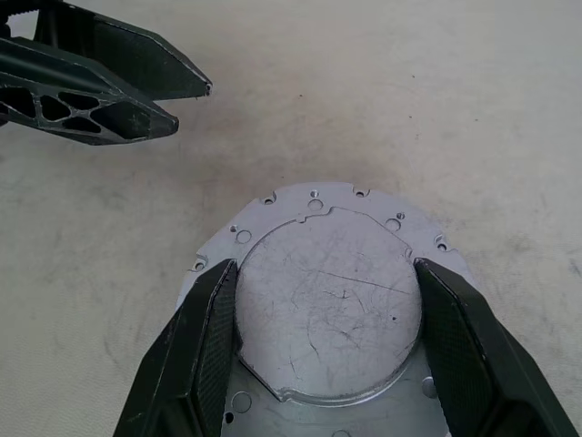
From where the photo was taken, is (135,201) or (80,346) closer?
(80,346)

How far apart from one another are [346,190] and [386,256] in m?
0.025

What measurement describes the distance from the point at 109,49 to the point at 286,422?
0.140m

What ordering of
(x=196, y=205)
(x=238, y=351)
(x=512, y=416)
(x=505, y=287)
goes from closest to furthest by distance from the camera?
(x=512, y=416)
(x=238, y=351)
(x=505, y=287)
(x=196, y=205)

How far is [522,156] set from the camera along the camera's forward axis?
0.159m

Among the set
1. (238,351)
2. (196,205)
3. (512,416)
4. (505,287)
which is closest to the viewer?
(512,416)

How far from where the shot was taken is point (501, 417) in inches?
2.47

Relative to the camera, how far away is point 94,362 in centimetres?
12.8

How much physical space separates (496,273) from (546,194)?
0.045m

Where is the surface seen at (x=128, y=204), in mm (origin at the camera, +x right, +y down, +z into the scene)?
(-74, -5, 167)

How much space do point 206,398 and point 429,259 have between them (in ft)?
0.225

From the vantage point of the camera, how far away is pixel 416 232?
0.352 ft

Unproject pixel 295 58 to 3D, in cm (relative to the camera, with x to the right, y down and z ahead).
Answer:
(0.5, -9.3, 21.6)

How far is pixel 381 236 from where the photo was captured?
0.106 metres

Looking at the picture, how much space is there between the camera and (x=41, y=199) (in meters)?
0.172

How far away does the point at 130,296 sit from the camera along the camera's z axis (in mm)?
142

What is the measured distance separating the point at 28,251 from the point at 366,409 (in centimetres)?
15.3

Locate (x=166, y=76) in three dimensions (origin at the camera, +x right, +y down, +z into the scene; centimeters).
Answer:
(-4.6, -5.3, 13.7)

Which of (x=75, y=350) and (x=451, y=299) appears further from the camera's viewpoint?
(x=75, y=350)

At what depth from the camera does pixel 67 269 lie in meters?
0.151

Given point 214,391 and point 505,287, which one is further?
point 505,287

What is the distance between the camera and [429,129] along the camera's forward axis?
174 millimetres

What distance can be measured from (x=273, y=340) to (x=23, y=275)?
0.123 meters
